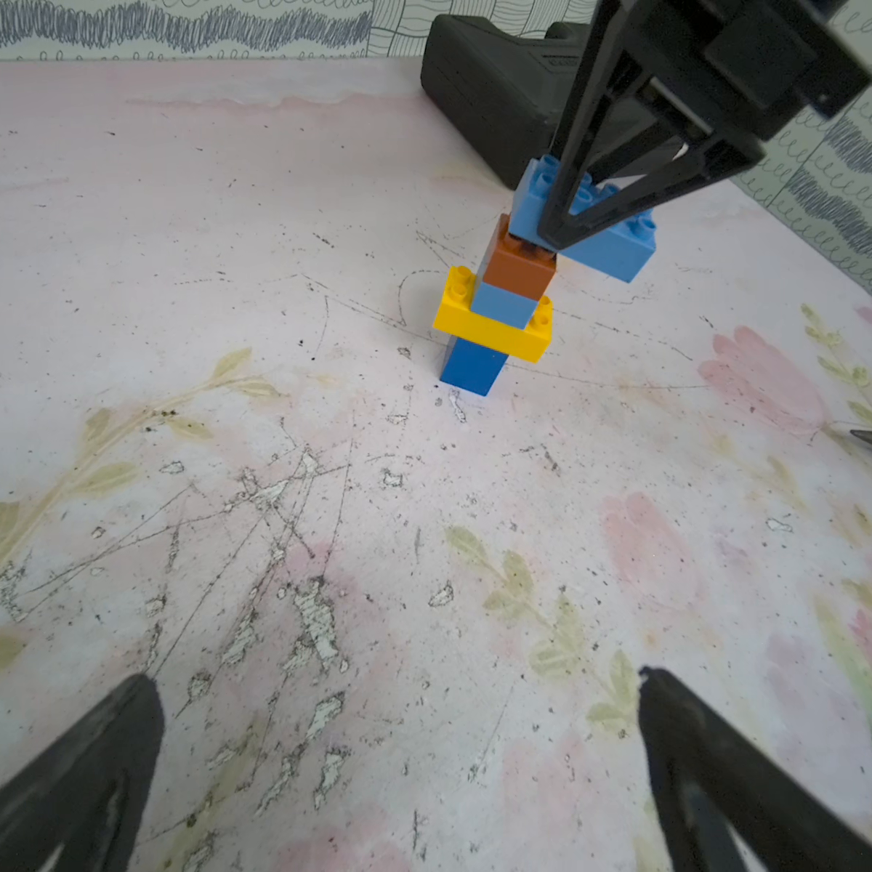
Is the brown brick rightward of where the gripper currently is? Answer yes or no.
yes
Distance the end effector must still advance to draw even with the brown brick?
184 millimeters
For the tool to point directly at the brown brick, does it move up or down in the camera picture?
up
